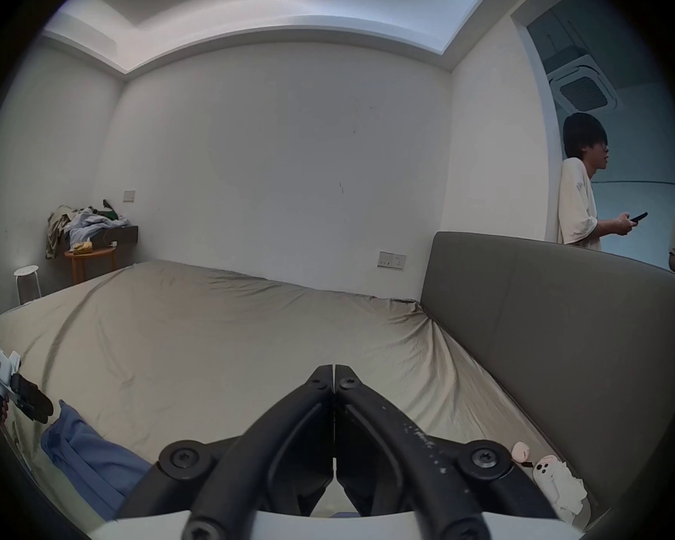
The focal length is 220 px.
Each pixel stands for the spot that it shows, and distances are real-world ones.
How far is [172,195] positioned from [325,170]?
114.3cm

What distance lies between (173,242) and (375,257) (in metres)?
1.460

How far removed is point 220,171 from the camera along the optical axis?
1.223 m

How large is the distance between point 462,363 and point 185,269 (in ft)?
5.357

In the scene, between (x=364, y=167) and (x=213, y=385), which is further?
(x=364, y=167)

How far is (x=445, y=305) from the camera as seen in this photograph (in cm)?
101.0

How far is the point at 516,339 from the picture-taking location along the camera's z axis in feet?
1.673

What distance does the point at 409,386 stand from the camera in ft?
1.811

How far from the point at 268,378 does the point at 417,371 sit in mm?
463

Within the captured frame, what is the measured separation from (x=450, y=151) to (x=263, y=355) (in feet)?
5.203

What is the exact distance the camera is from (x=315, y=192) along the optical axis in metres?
1.270

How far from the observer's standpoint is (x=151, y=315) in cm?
61.5

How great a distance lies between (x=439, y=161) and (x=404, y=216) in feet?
1.540

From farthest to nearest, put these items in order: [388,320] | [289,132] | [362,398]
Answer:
[289,132]
[388,320]
[362,398]

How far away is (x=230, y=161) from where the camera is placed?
121.3 cm

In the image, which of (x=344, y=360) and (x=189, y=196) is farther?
(x=189, y=196)

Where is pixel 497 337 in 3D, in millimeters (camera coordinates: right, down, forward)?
(560, 233, 599)

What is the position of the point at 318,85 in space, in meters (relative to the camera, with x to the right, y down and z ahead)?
(-0.131, -1.253, 1.124)

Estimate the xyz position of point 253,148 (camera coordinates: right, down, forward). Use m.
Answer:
(-0.542, -0.791, 1.203)

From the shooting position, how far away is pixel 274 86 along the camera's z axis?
1.113 metres

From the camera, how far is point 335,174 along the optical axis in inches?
49.24

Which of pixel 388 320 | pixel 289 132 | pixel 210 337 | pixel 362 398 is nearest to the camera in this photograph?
pixel 362 398

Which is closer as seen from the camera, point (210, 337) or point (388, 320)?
point (210, 337)
